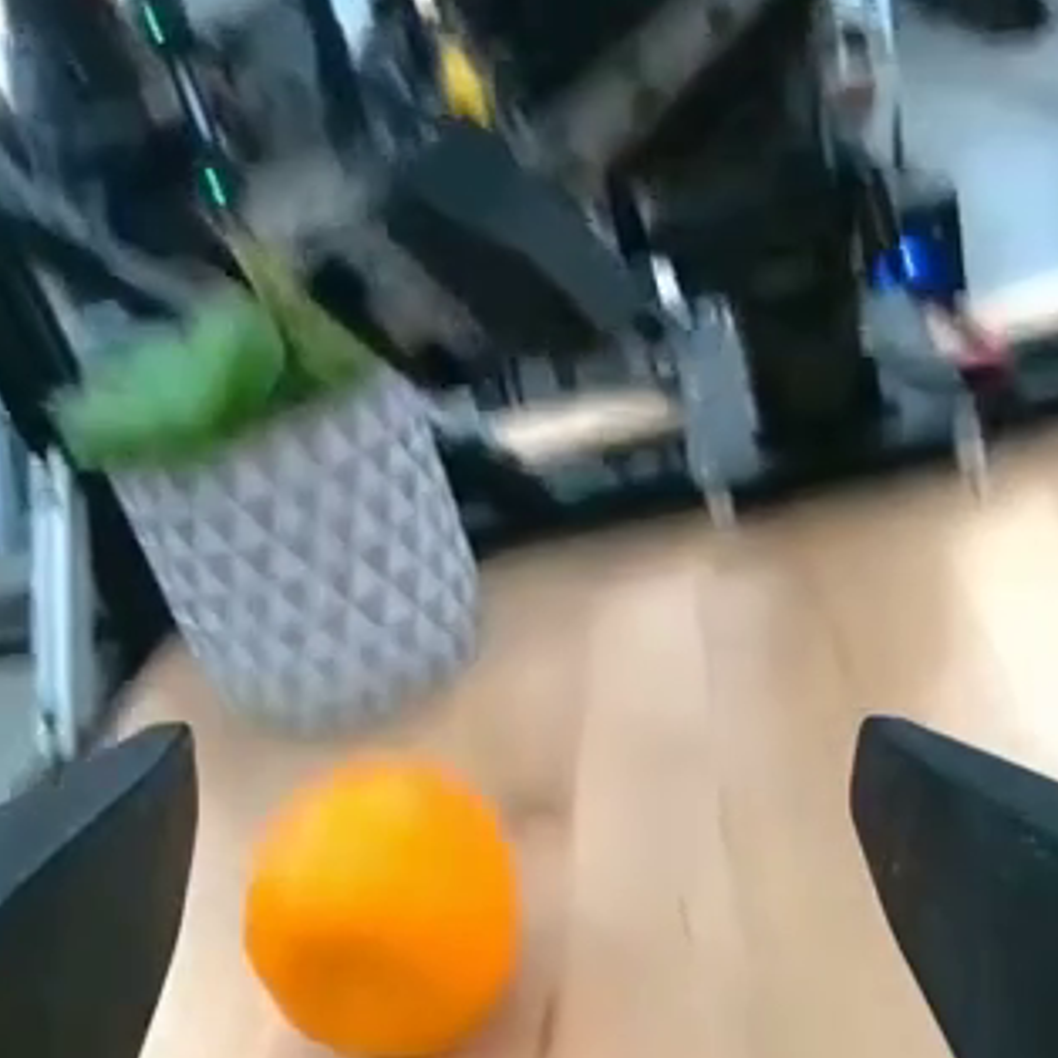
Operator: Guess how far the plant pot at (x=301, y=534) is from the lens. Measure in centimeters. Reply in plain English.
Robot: Along the camera's viewing axis, the plant pot at (x=301, y=534) is 40.9 cm out.
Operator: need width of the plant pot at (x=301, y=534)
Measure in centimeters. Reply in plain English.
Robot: The width of the plant pot at (x=301, y=534) is 12.5 cm.
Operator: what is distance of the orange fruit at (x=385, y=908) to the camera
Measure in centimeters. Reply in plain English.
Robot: The distance from the camera to the orange fruit at (x=385, y=908) is 26.8 cm.
